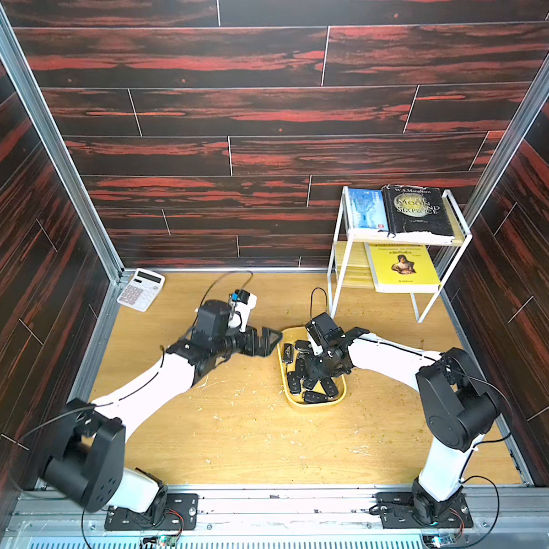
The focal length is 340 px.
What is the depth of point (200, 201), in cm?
102.2
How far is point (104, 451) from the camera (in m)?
0.423
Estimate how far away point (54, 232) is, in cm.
90.6
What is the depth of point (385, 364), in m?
0.599
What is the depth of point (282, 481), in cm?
80.1
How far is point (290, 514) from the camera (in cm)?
76.2
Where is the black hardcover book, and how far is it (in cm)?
(408, 208), 89.0 cm
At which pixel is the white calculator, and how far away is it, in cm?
(141, 290), 115.0 cm
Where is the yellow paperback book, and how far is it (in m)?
(395, 267), 0.971 m
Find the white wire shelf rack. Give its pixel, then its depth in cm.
(405, 241), 83.2 cm
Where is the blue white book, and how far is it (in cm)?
(367, 212), 89.1 cm
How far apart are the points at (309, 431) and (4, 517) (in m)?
0.711
